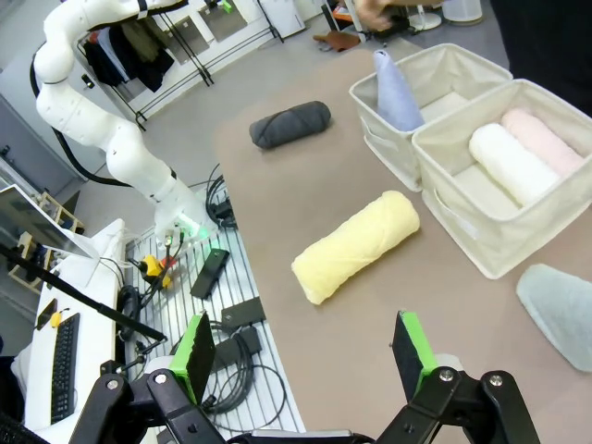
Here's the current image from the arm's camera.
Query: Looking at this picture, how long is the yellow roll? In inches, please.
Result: ~8.5 in
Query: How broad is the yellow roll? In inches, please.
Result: ~3.0 in
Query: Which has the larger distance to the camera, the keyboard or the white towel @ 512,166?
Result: the keyboard
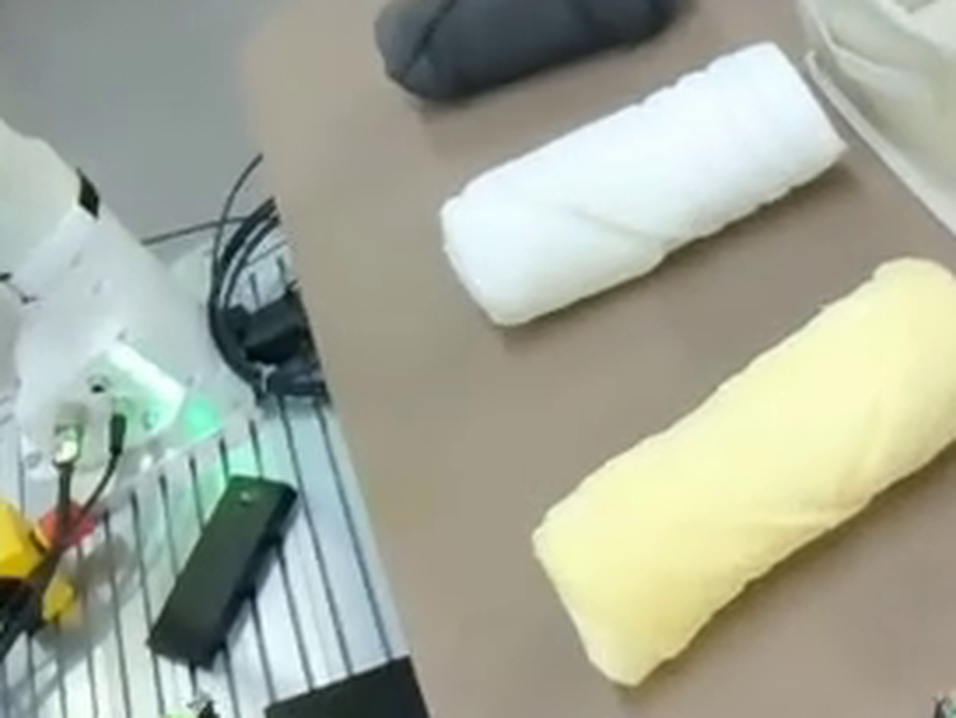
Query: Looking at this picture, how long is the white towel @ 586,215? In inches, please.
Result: ~8.3 in
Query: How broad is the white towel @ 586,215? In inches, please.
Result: ~3.2 in
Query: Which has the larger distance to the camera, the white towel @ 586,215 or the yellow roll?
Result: the white towel
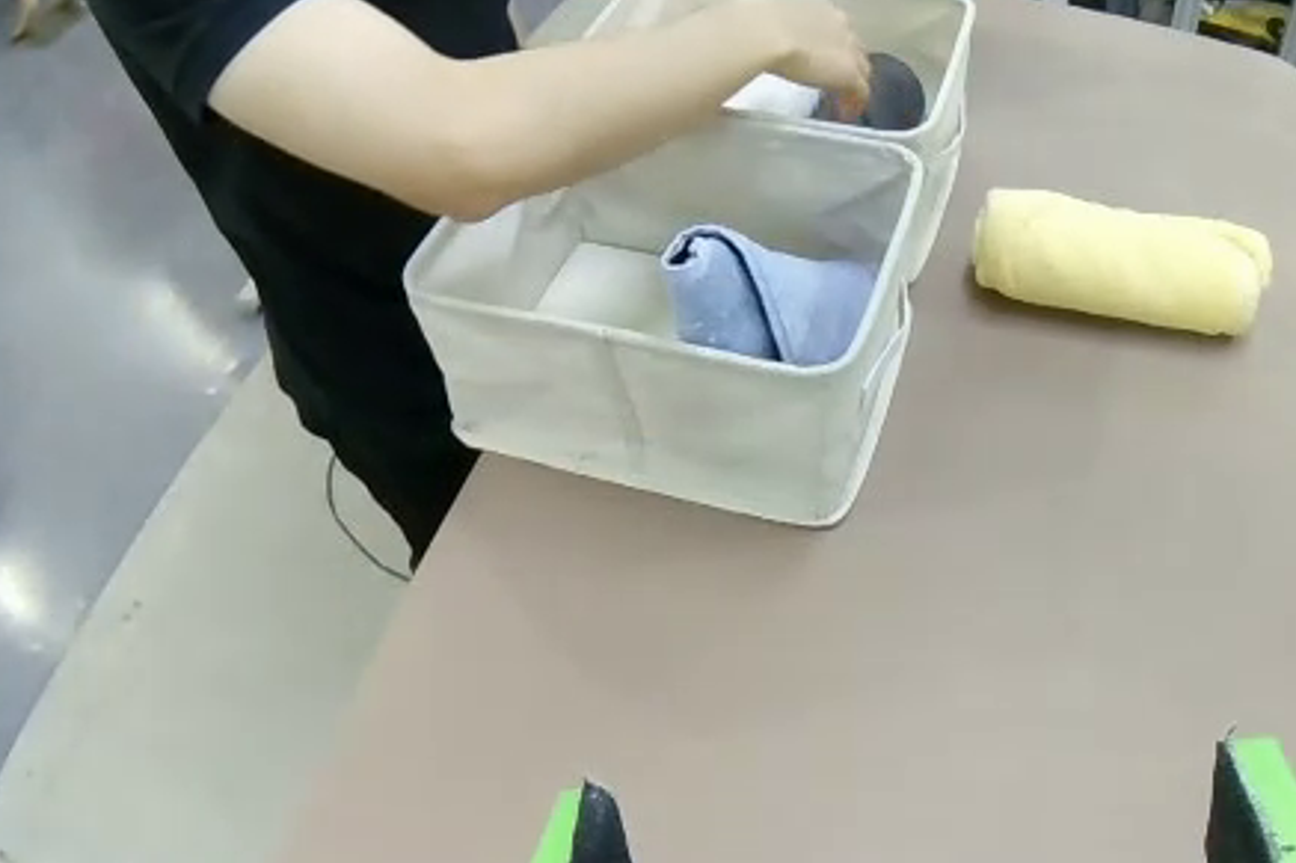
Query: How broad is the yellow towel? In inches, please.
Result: ~3.0 in
